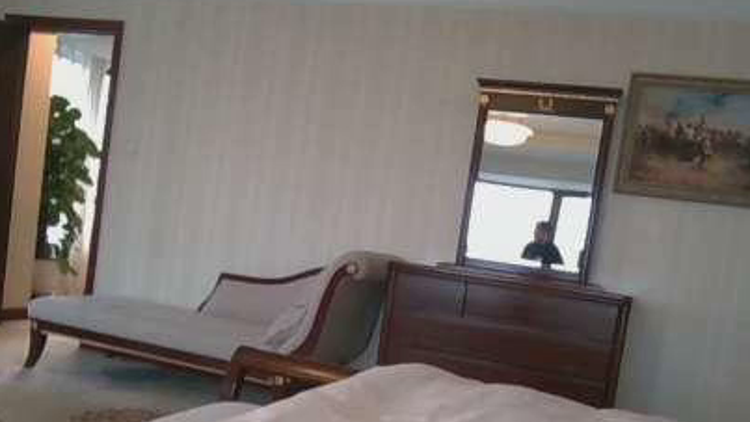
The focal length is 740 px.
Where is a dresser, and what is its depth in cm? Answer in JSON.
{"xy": [548, 335], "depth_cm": 325.6}
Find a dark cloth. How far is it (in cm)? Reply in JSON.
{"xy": [544, 251], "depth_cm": 367.3}
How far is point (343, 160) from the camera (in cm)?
397.2
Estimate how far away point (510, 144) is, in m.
3.685
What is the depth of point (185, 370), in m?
3.955
